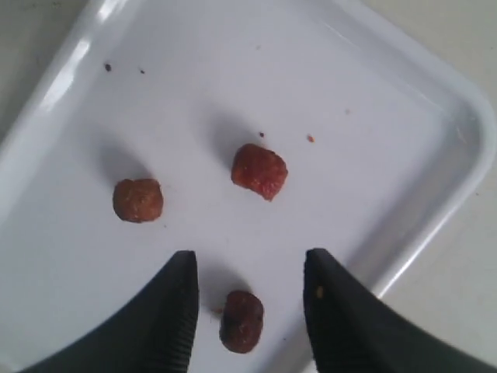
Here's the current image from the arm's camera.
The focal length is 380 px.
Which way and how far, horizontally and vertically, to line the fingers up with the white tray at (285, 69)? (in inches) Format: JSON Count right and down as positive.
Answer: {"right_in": 0.7, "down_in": -2.2}
